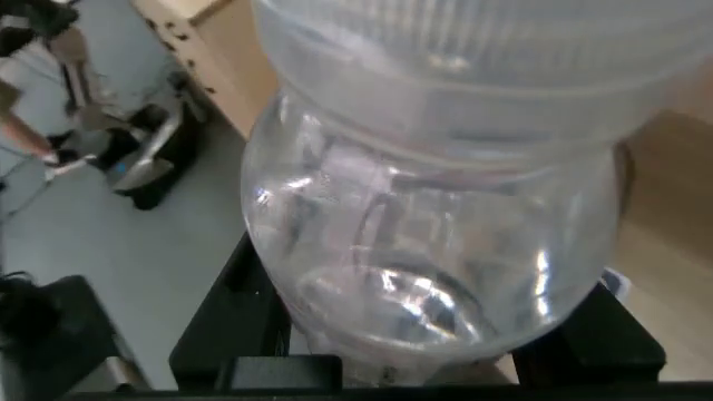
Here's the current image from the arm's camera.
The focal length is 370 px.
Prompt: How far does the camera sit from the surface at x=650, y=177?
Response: 46.2 centimeters

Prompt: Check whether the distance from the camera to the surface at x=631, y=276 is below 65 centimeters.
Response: yes

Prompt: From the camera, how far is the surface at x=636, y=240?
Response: 43.0 centimeters

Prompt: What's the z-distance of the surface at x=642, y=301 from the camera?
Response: 39.7 centimeters

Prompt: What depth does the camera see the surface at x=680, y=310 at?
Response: 38.1 centimeters

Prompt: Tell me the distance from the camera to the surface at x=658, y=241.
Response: 42.1 centimeters

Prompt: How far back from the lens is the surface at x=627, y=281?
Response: 41.2 centimeters

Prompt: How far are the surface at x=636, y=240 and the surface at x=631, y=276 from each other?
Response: 4.8 centimeters

